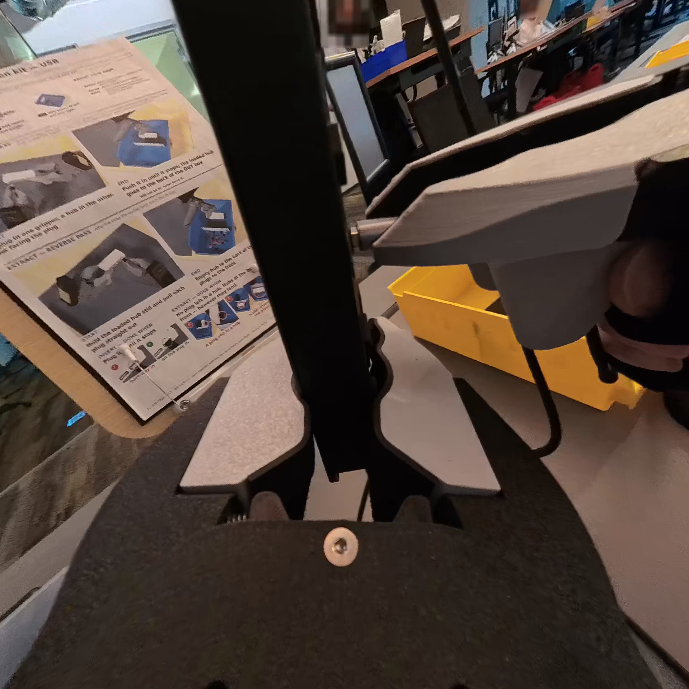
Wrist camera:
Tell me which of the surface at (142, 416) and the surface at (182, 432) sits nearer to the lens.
the surface at (182, 432)
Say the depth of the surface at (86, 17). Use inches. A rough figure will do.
around 99 inches
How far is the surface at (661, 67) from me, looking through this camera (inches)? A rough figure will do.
around 4 inches
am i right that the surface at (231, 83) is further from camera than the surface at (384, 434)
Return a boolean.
false
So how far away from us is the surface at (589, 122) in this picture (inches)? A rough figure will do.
around 3 inches
